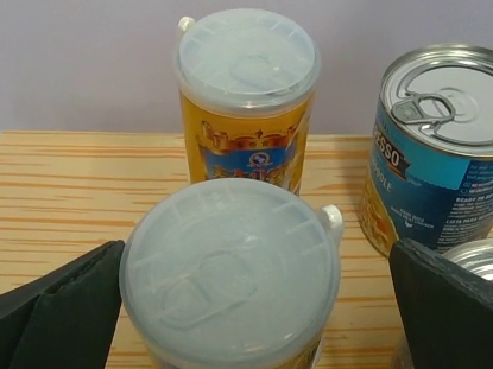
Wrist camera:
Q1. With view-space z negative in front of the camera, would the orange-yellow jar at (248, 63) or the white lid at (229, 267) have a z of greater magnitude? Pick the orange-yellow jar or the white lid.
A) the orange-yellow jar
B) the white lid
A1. A) the orange-yellow jar

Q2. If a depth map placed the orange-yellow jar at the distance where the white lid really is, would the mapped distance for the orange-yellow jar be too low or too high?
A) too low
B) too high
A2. A) too low

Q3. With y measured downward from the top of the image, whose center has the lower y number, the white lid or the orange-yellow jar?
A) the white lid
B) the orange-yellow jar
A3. B) the orange-yellow jar

